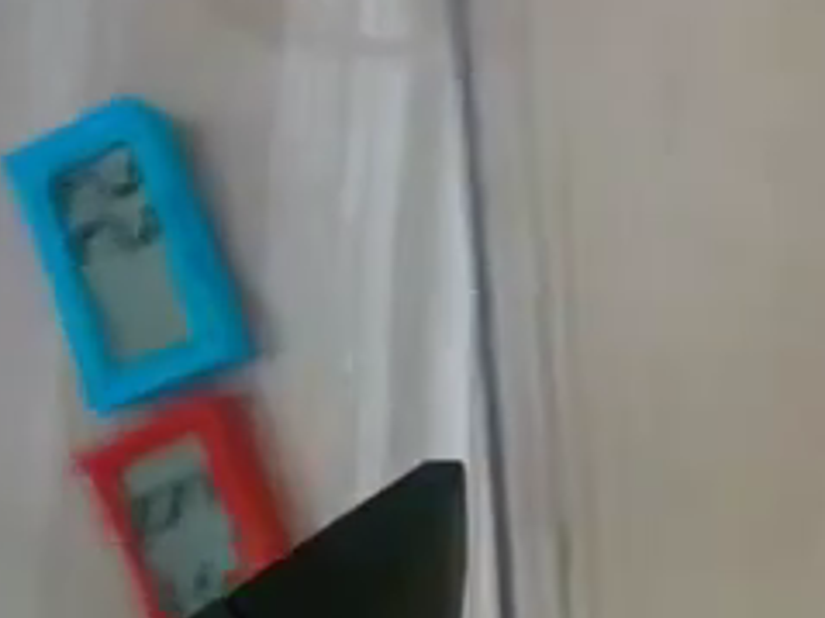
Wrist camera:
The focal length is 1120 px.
Can you tell me if the blue clock at <143, 277> is narrow enough for a gripper that opens to 3 in? Reply YES or NO. -> YES.
To land on the blue clock at <143, 277>, should the red clock at <181, 481> move up or down on screen? -> Up.
